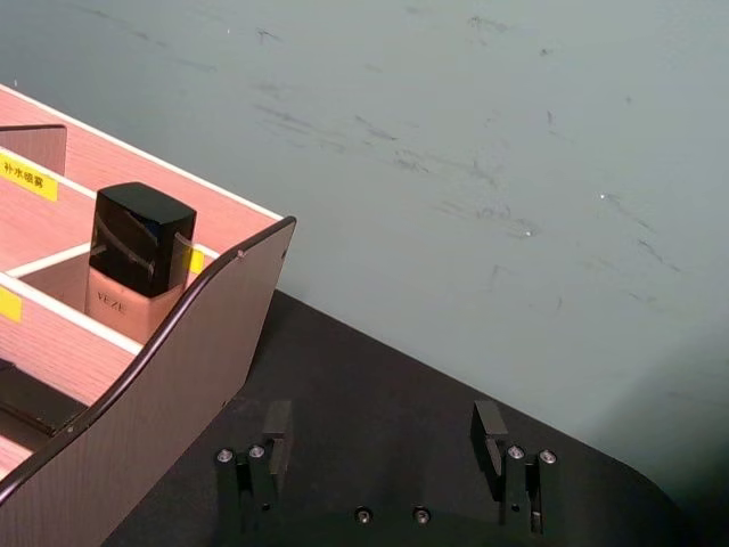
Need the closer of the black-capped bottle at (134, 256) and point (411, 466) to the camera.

the black-capped bottle at (134, 256)

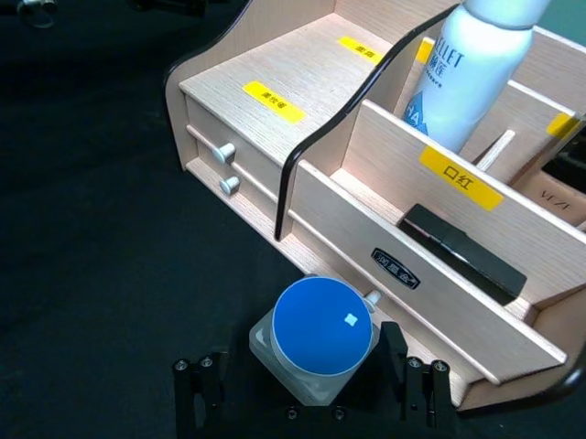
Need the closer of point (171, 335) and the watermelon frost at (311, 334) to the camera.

the watermelon frost at (311, 334)

